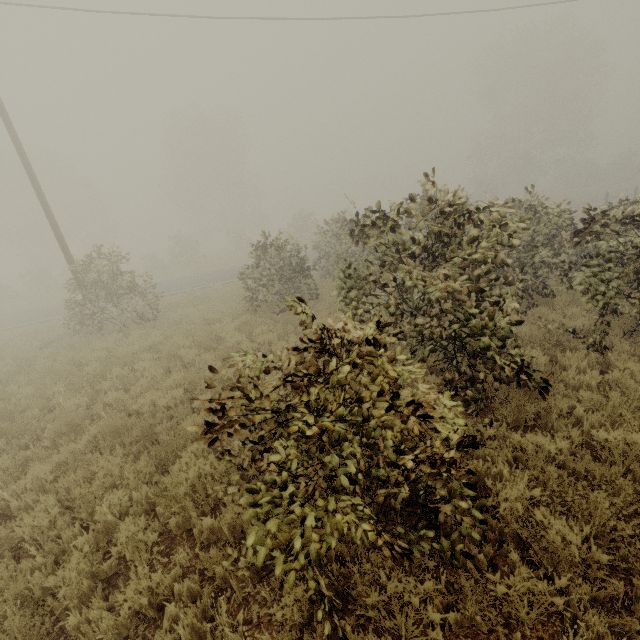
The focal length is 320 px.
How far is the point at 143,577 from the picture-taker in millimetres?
3564

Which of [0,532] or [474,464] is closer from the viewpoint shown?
[474,464]

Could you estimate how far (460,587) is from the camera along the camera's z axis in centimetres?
324

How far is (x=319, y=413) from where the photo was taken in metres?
2.73

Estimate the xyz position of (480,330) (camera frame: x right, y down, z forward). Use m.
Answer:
(2.16, 0.14, 4.32)

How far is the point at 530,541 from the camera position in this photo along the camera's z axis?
132 inches

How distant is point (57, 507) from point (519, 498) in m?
6.16

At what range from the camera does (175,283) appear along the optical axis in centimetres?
2253

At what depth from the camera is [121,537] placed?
380 cm

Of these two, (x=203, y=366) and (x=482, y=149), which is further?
(x=482, y=149)

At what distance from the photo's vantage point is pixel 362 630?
3049 mm

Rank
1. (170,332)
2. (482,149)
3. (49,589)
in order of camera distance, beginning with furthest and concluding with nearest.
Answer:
(482,149) > (170,332) > (49,589)

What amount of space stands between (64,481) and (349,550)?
192 inches

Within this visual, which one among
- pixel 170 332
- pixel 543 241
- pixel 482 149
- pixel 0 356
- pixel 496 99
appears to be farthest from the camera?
pixel 482 149

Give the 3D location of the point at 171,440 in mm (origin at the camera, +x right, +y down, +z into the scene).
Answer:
(-2529, 2052, 5449)

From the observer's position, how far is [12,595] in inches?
140

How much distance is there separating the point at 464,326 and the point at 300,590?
3.69m

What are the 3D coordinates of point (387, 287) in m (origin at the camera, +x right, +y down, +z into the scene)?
(0.95, -0.46, 4.52)

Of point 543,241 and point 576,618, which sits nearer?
point 576,618

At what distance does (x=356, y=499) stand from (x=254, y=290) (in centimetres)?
974
